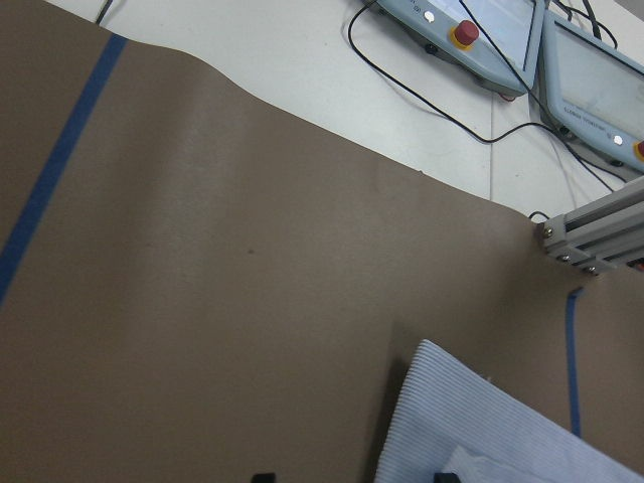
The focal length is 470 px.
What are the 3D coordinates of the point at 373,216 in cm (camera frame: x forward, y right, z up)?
(35.1, 3.9, 2.1)

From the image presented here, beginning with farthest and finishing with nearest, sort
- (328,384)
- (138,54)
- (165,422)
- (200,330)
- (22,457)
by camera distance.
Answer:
(138,54) > (328,384) > (200,330) > (165,422) > (22,457)

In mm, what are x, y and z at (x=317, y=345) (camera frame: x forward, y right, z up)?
(297, -3, -64)

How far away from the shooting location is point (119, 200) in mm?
276

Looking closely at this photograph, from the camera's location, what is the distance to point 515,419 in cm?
32.3

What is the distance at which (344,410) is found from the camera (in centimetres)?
29.0

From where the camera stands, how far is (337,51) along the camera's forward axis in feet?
1.791

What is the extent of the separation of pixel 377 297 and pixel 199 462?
15.3 centimetres

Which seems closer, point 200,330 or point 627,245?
point 200,330

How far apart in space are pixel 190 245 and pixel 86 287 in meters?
0.062

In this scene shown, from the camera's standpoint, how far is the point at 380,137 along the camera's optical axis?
52.7cm

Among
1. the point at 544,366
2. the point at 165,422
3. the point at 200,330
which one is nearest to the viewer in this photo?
the point at 165,422

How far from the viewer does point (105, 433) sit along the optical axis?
0.234 metres

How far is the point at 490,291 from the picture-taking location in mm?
375

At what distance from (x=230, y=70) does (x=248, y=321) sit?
29.6 centimetres

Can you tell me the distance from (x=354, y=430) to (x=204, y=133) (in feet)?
0.707

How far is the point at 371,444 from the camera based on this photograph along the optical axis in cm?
29.0

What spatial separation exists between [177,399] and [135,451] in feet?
0.102

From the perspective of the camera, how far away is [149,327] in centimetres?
25.9

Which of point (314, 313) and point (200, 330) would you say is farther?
point (314, 313)

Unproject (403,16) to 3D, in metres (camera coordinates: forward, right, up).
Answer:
(0.573, 0.099, 0.279)

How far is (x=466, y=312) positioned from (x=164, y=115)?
0.258 meters

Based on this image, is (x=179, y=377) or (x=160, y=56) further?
(x=160, y=56)
